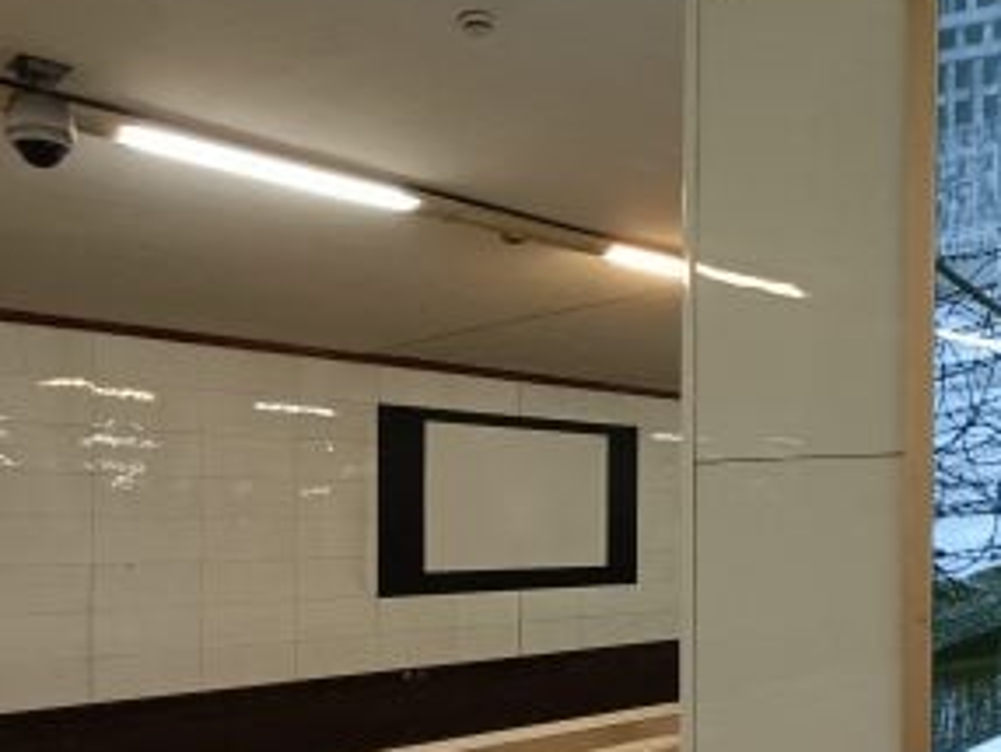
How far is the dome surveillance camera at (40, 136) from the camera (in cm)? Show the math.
Edges: (40, 94), (40, 169)
Actual span: about 24.0 cm
Span in pixels = 169 - 94 = 75 px
Focal length: about 1080 px
Depth = focal length * actual span / span in pixels = 1080 * 24.0 / 75 = 345.6 cm
